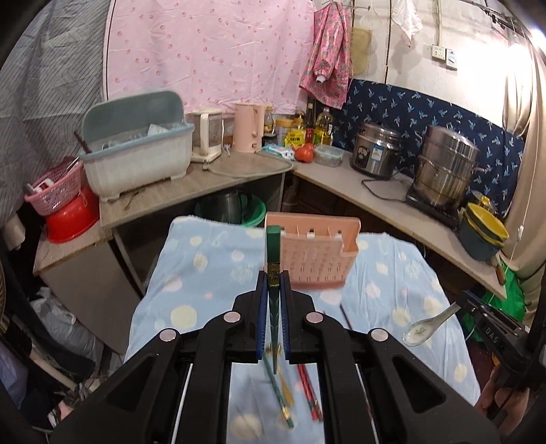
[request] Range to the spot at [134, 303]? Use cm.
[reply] 67.6 centimeters.
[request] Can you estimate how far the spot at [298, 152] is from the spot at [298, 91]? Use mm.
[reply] 514 millimeters.
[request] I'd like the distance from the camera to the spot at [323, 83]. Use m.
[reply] 1.081 meters.
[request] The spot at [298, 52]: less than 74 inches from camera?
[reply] Yes.
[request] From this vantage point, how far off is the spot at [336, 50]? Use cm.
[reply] 89.6 centimeters.
